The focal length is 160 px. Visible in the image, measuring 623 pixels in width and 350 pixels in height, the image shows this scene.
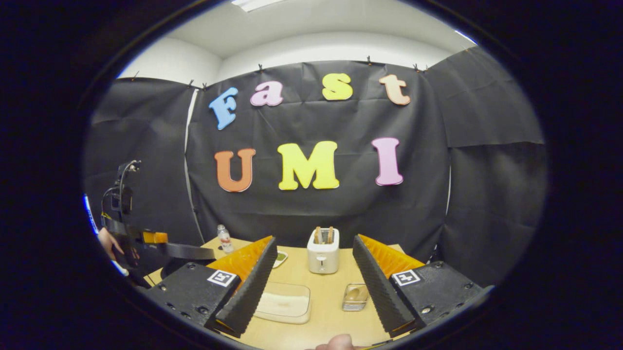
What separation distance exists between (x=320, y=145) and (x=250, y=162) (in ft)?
1.493

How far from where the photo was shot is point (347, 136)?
0.868m

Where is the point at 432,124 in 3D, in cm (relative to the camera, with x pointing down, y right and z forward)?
(-41.4, 80.9, 75.7)

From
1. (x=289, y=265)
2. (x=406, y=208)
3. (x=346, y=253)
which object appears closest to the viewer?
(x=289, y=265)

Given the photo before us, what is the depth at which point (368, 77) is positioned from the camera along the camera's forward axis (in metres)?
0.832

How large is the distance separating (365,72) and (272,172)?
3.445 feet

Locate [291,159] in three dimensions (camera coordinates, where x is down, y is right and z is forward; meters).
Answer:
(-0.128, -0.128, 0.912)

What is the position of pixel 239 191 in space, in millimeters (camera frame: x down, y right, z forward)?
(93, -472, 924)

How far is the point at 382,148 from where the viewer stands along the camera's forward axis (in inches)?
32.32

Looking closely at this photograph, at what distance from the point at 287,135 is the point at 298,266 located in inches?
32.45

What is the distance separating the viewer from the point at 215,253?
0.635 meters

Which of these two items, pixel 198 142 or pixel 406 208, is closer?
pixel 406 208

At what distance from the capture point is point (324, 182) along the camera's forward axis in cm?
88.3

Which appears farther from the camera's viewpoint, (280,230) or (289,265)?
(280,230)

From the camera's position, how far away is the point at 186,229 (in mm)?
764

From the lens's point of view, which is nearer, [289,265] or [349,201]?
[289,265]

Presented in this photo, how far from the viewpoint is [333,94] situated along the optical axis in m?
0.864

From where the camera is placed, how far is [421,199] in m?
0.780

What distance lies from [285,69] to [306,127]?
59.7 cm

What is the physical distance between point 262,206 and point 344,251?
0.564 metres

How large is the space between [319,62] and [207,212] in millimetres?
1530

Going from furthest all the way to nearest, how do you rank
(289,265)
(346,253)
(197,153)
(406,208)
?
(197,153), (406,208), (346,253), (289,265)

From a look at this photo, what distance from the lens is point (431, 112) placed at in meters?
0.751
